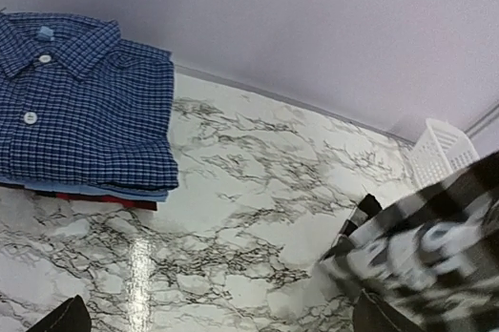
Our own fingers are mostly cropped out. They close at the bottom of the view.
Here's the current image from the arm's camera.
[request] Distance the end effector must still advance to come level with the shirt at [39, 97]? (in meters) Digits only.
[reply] 0.215
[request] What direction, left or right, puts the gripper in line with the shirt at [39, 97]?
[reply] left
